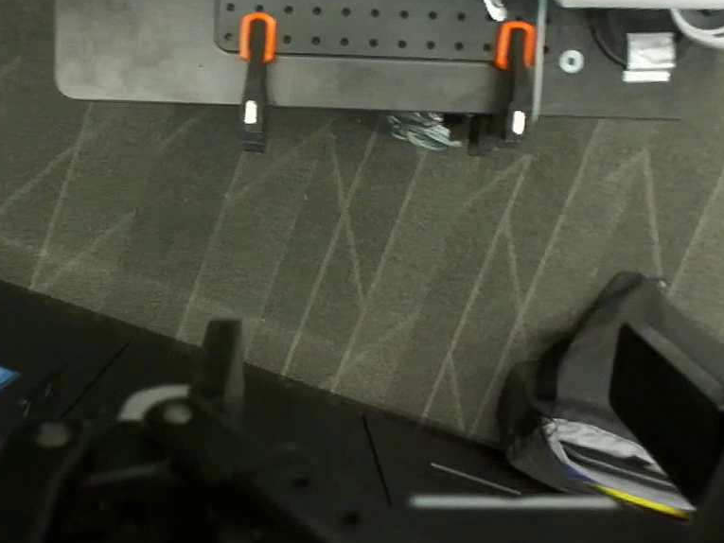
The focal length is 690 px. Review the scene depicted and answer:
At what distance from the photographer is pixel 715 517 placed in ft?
0.294

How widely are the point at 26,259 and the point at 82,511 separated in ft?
4.449

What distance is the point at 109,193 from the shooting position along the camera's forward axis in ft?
4.279

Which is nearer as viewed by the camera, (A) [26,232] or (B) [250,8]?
(B) [250,8]

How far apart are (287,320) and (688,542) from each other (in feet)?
4.312

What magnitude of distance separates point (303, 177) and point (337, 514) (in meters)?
1.276

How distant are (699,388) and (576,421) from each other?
3.984 ft

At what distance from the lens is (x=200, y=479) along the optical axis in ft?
0.321

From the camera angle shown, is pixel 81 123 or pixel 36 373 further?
pixel 81 123

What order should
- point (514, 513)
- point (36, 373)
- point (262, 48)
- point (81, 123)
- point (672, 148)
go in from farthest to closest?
point (672, 148), point (81, 123), point (36, 373), point (262, 48), point (514, 513)

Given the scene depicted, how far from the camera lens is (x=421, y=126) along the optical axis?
109.2 cm

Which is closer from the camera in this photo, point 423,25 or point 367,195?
point 423,25

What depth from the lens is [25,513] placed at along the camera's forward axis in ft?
0.289

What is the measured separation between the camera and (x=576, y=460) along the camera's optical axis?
4.195 feet

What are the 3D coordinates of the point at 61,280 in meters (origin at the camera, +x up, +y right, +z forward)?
(-0.018, -0.590, 1.318)

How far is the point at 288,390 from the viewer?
50.62 inches

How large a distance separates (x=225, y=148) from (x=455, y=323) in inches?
22.60

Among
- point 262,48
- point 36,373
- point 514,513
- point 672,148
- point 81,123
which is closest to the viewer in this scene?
point 514,513

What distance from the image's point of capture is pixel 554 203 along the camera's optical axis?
1406mm

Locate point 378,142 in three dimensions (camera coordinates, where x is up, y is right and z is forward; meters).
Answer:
(0.250, 0.029, 1.344)

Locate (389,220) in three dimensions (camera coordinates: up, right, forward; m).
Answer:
(0.100, 0.052, 1.372)

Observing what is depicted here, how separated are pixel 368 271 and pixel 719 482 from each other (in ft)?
4.226

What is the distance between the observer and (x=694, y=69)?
65.4cm
